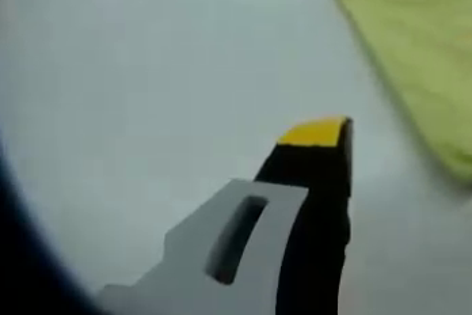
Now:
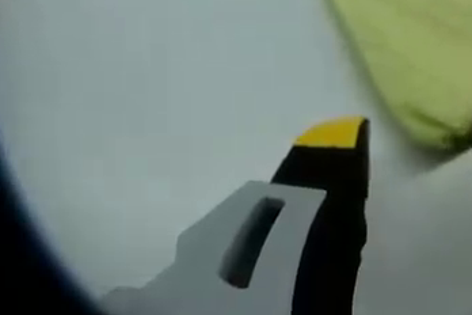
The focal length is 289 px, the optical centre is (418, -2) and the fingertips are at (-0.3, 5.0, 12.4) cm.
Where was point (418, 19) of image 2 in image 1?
[449, 53]
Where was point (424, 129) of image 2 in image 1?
[464, 166]
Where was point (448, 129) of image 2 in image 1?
out of view
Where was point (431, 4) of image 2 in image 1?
[460, 36]
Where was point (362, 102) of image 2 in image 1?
[402, 142]
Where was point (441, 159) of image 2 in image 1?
out of view
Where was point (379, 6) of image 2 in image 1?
[409, 40]
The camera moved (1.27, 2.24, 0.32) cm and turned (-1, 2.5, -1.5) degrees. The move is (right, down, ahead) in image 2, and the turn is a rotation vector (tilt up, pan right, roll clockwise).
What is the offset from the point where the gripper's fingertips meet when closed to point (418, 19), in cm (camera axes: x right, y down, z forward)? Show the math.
In image 1: (449, 53)
Lens distortion: small
Without the rotation = (449, 53) rotated by (1, -2.5, 1.5) degrees = (435, 48)
Parallax in y = 48 - 19 = 29 px
Pixels from centre = 48 - (-2) = 50 px
Depth = (focal length · move down - pixels from centre · move ahead) / parallax = (289 · 2.24 - 50 · 0.32) / 29 = (647.36 - 16) / 29 = 631.36 / 29 = 21.8 cm
Right of the camera = (x - centre x) · depth / focal length = (418 - 418) · 21.8 / 289 = 0.0 cm
Down from the camera = (y - centre y) · depth / focal length = (19 - (-2)) · 21.8 / 289 = 1.6 cm
From the fingertips = (right, down, depth) - fingertips = (0.0, 1.6, 21.8) - (-0.3, 5.0, 12.4) = (0.3, -3.4, 9.4) cm
Would closing now pinch that exact spot? no
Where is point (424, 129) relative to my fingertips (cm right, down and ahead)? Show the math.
In image 1: (464, 166)
Lens distortion: too large to triangulate
Depth ≈ 13.7 cm
Right of the camera ≈ 0.3 cm
Down from the camera ≈ 6.7 cm
From the fingertips = (right, down, depth) - fingertips = (0.3, 6.7, 13.7) - (-0.3, 5.0, 12.4) = (0.6, 1.7, 1.3) cm
Would closing now pinch that exact spot? maybe
